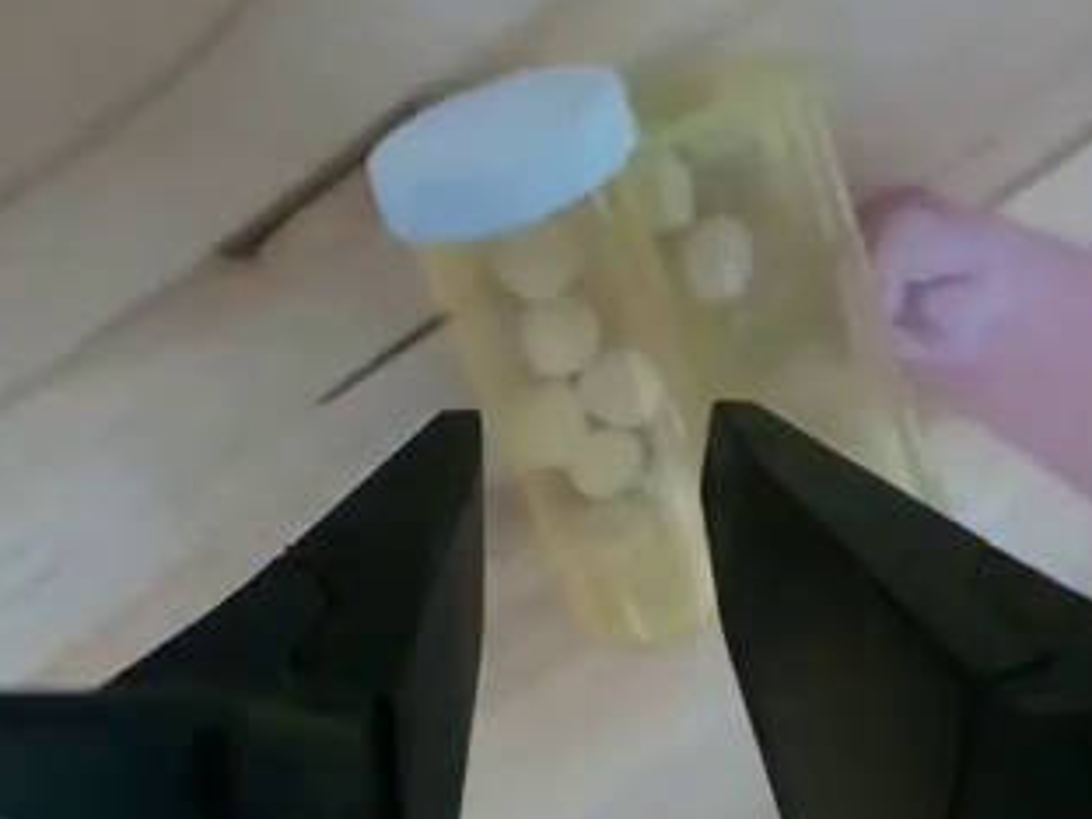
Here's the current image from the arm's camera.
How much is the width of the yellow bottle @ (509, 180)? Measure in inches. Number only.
1.0
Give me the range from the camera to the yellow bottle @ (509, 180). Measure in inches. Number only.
4.5
